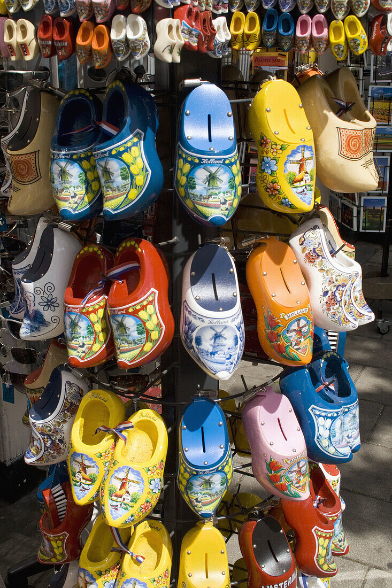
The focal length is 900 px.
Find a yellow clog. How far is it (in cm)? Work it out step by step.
Position in the image: (283, 148)
Edge pixels: (274, 79), (291, 213)
Apparent size = √((291 − 274)² + (213 − 79)²) = 135 px
Real size ≈ 15.1 cm
Distance = focal length × real size ÷ apparent size = 900 × 15.1 ÷ 135 = 100.7 cm
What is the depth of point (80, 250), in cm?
107.9
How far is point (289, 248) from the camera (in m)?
1.076
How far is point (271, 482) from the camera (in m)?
1.068
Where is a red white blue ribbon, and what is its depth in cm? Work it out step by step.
Position in the image: (117, 429)
Edge pixels: (95, 431), (133, 427)
Apparent size = √((133 − 95)² + (431 − 427)²) = 38 px
Real size ≈ 4.5 cm
Distance = focal length × real size ÷ apparent size = 900 × 4.5 ÷ 38 = 106.6 cm
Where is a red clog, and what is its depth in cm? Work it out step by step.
Position in the image: (139, 304)
Edge pixels: (138, 239), (140, 365)
Apparent size = √((140 − 138)² + (365 − 239)²) = 126 px
Real size ≈ 14.0 cm
Distance = focal length × real size ÷ apparent size = 900 × 14.0 ÷ 126 = 100.0 cm
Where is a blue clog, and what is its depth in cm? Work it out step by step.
Position in the image: (207, 156)
Edge pixels: (204, 83), (209, 225)
Apparent size = √((209 − 204)² + (225 − 83)²) = 142 px
Real size ≈ 15.5 cm
Distance = focal length × real size ÷ apparent size = 900 × 15.5 ÷ 142 = 98.2 cm
